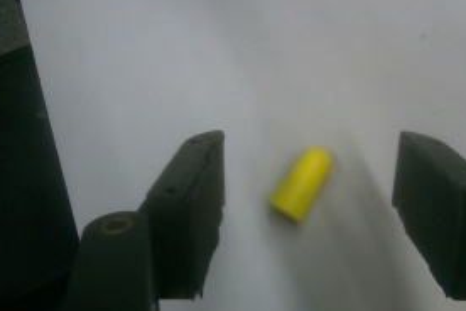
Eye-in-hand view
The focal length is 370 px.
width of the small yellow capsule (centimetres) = 1
